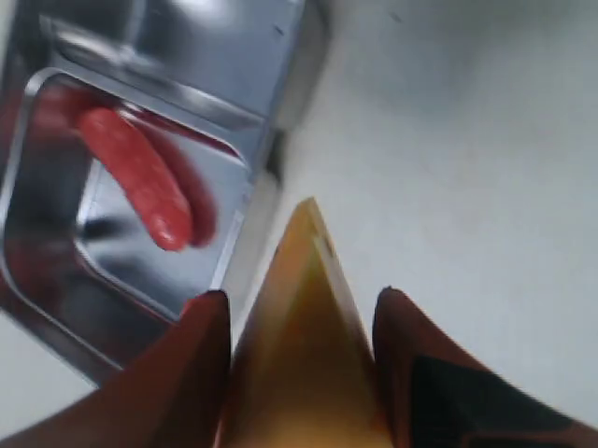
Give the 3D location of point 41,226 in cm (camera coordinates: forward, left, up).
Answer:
(28.2, 15.5, -1.4)

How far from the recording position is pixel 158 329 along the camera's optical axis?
0.260m

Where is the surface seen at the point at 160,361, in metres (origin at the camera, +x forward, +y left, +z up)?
(0.077, 0.023, -0.026)

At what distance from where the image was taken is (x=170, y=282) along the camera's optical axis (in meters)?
0.271

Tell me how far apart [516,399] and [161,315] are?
0.235 metres

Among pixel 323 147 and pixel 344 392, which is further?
pixel 323 147

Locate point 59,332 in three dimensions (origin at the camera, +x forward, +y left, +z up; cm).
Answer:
(23.6, 12.1, -6.6)

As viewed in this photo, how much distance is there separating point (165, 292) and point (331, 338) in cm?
20.1

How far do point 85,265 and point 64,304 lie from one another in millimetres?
39

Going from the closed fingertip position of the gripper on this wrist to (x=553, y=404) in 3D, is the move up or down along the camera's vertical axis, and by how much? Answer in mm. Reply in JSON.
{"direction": "down", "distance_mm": 55}

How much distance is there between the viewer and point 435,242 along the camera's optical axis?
0.216m

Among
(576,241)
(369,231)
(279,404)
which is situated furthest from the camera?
(369,231)

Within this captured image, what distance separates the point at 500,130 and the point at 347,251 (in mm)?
90

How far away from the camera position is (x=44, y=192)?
27.7 centimetres

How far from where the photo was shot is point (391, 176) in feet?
0.732

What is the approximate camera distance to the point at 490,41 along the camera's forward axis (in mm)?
204

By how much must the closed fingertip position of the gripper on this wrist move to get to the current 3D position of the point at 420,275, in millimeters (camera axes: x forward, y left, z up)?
(100, -57, -3)

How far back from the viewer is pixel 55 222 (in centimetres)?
28.8

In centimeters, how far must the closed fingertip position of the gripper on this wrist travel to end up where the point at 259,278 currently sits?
13.5

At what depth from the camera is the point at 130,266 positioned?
0.926 ft

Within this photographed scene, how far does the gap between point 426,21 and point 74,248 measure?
24.5cm

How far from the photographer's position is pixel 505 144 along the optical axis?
20.4 cm

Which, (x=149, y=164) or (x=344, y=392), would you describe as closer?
(x=344, y=392)

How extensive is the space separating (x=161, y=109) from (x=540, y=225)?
17.5 centimetres

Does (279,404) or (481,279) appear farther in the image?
(481,279)

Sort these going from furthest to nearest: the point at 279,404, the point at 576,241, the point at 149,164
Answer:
the point at 149,164 > the point at 576,241 > the point at 279,404

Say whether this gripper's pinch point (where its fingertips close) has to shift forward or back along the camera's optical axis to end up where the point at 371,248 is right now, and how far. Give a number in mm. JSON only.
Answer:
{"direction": "forward", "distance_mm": 108}
